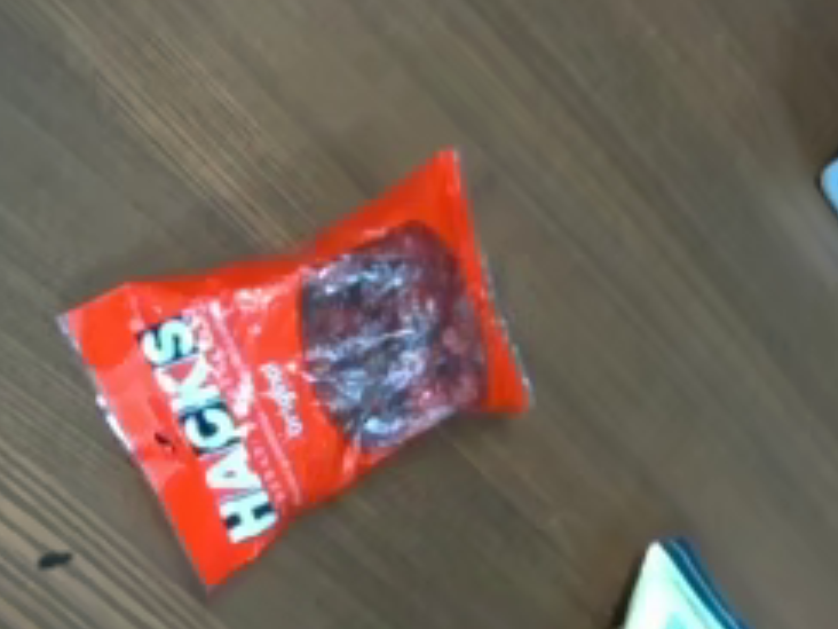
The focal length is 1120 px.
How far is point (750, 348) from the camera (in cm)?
55.7
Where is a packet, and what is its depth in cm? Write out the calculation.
Location: (283, 362)
Edges: (133, 453), (486, 276)
Apparent span = √((486 − 133)² + (453 − 276)²) = 395 px
Physical span ≈ 15.5 cm
Distance from the camera = focal length × physical span / apparent span = 1120 × 15.5 / 395 = 43.9 cm
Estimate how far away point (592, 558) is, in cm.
52.4
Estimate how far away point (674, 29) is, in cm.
51.8
